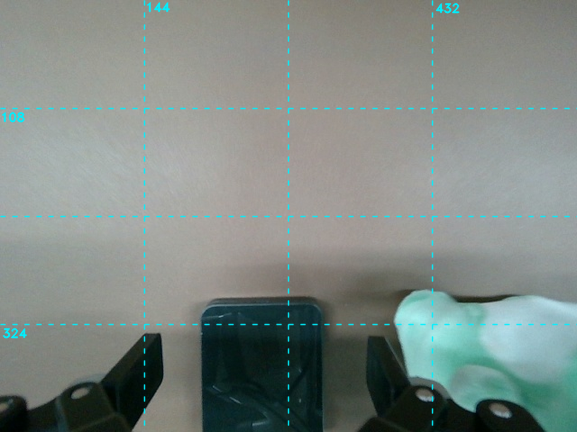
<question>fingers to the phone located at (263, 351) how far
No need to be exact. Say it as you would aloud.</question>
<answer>Two inches</answer>
